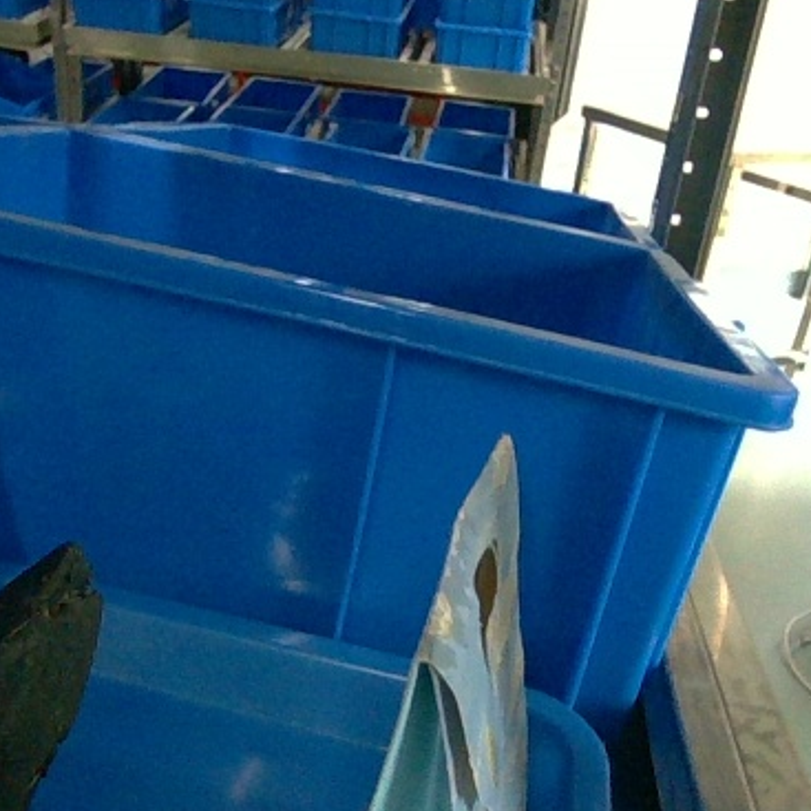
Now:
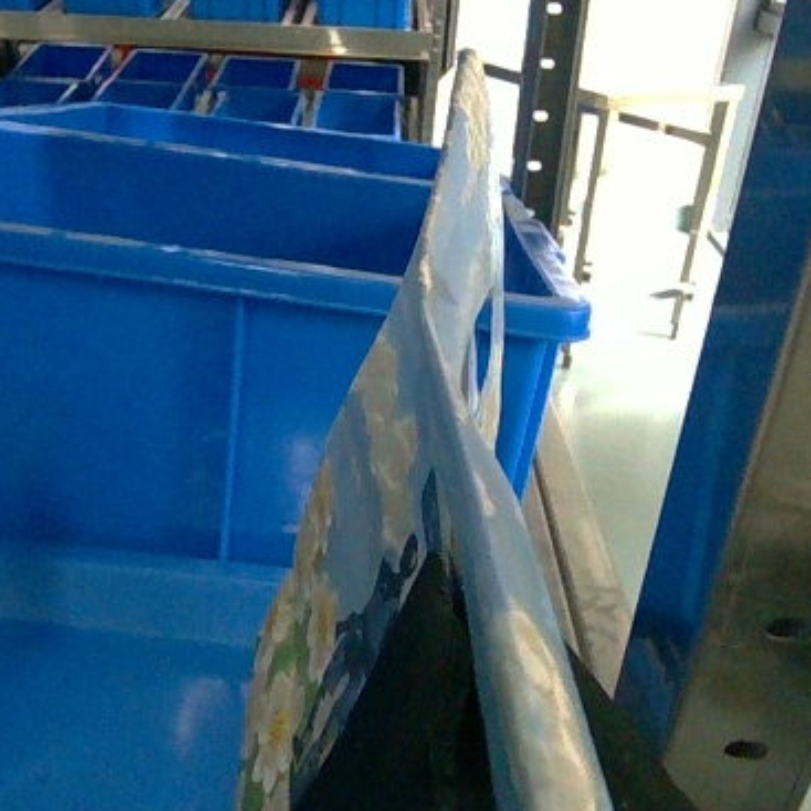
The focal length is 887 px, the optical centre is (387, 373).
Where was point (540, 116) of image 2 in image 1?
[687, 167]
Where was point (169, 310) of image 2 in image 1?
[308, 350]
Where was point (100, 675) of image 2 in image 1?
[191, 755]
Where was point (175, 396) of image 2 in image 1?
[304, 447]
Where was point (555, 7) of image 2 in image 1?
[717, 54]
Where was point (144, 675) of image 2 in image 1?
[239, 760]
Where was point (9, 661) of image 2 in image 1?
[93, 727]
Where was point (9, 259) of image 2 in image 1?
[140, 279]
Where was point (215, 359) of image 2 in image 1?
[354, 410]
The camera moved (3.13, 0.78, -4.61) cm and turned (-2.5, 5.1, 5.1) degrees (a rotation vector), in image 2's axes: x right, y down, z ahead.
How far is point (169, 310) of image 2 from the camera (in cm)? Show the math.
In image 1: (308, 350)
Lens distortion: small
Without the rotation = (308, 350) rotated by (2.5, -5.1, -5.1) degrees = (224, 321)
Parallax in x = 224 - 169 = 55 px
Pixels from centre = 224 - 387 = -163 px
Depth = (focal length * move right - pixels from centre * move ahead) / parallax = (887 * 3.13 - (-163) * (-4.61)) / 55 = (2776.31 - 751.43) / 55 = 2024.88 / 55 = 36.8 cm
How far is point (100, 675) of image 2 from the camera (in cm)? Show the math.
In image 1: (191, 755)
Lens distortion: small
Without the rotation = (191, 755) rotated by (2.5, -5.1, -5.1) degrees = (144, 737)
Parallax in y = 737 - 675 = 62 px
Pixels from centre = 737 - 373 = 364 px
Depth = (focal length * move down - pixels from centre * move ahead) / parallax = (887 * 0.78 - 364 * (-4.61)) / 62 = (691.86 - (-1678.04)) / 62 = 2369.9 / 62 = 38.2 cm
